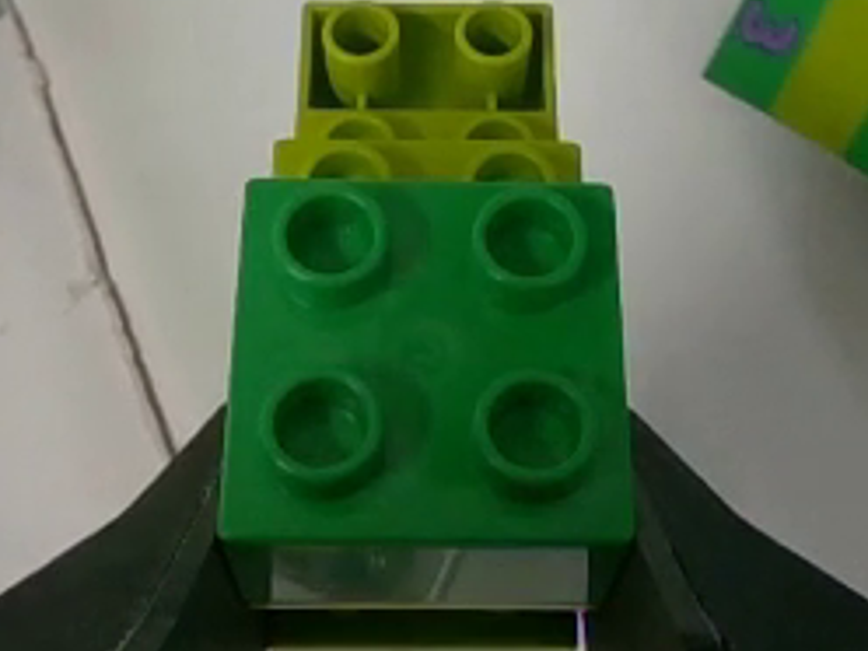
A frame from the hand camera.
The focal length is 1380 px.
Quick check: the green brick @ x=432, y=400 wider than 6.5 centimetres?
no
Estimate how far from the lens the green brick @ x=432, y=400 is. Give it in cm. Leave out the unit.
10.7
